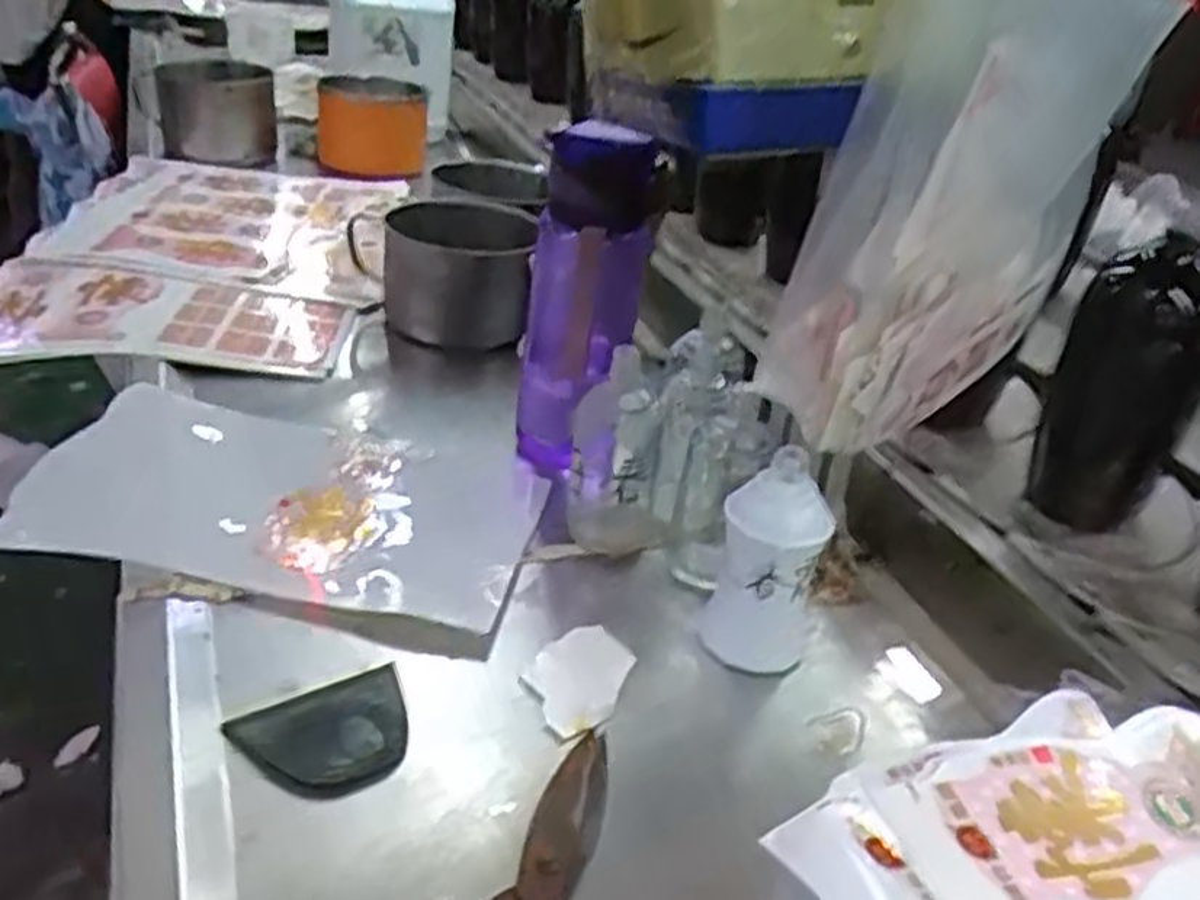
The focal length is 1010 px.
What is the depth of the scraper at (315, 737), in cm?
46.6
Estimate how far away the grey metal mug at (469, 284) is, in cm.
84.9
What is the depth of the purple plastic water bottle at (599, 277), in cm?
66.8
